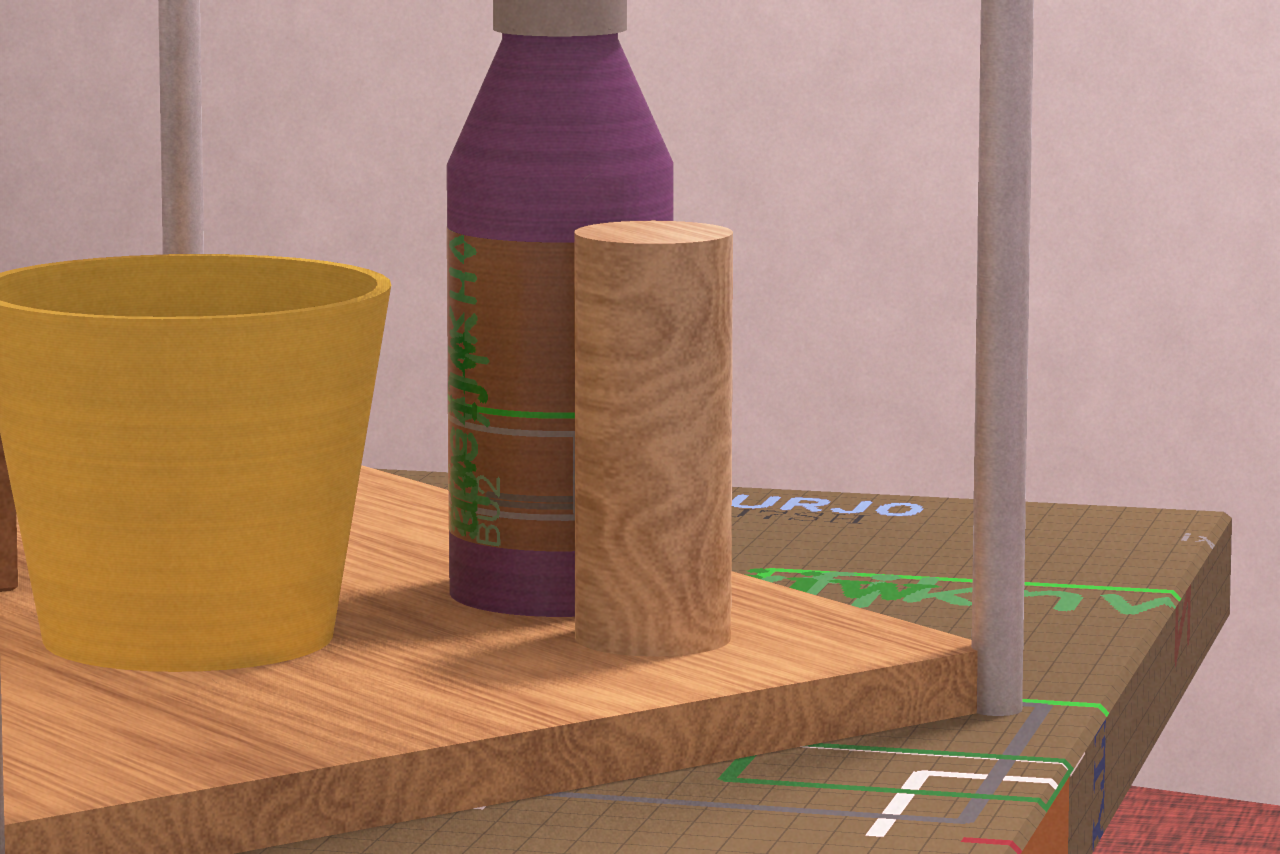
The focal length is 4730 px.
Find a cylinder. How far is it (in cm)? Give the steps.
Location: (653, 437)
Opposite edges: (653, 221), (653, 655)
Size in pixels = 655 - 221 = 434 px
True size ≈ 9.4 cm
Depth = focal length · true size / size in pixels = 4730 · 9.4 / 434 = 102.4 cm
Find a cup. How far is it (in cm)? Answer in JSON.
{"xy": [187, 451], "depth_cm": 99.0}
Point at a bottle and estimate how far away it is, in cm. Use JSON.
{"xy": [515, 286], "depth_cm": 104.6}
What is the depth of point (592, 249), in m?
1.011
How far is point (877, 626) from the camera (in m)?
1.049
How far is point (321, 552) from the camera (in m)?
1.016
